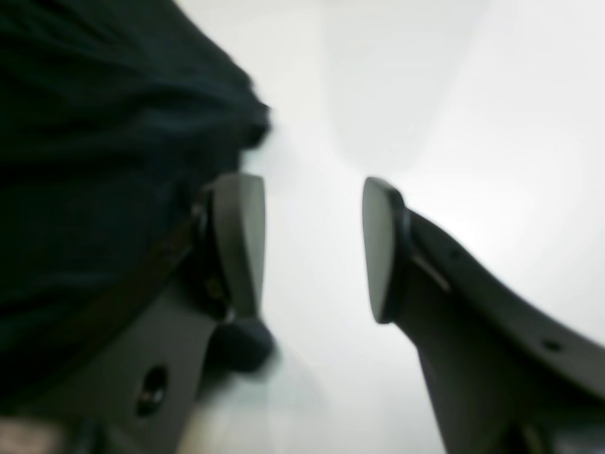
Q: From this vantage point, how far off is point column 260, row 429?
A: Maybe 17.1cm.
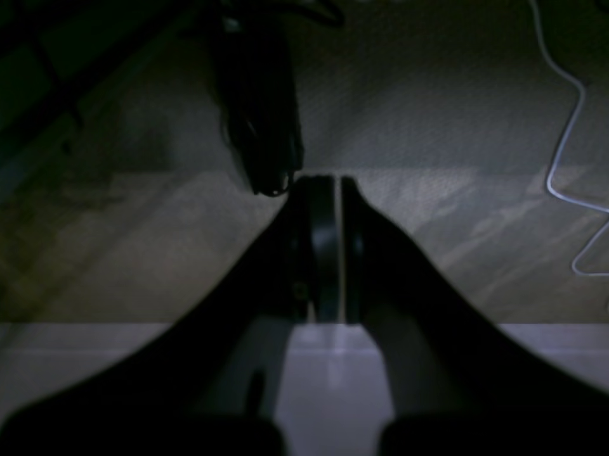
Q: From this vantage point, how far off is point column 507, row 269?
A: Maybe 72.9cm.
